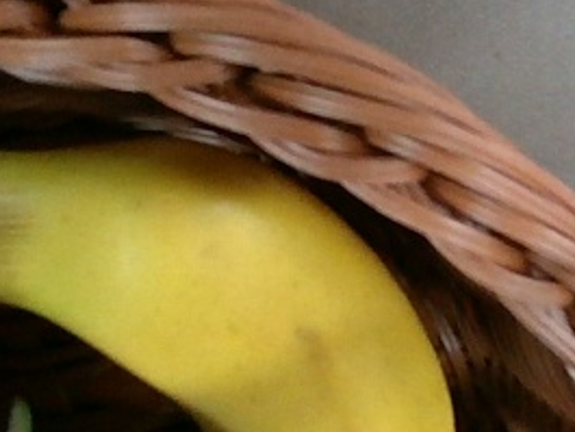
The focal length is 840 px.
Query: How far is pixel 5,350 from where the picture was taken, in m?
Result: I'd estimate 0.166 m.
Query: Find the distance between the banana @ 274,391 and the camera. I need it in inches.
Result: It's 4.3 in away.
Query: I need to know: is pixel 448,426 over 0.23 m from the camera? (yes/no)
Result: No
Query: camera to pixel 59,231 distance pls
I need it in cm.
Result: It's about 10.4 cm away.
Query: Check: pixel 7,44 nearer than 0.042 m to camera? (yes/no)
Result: No
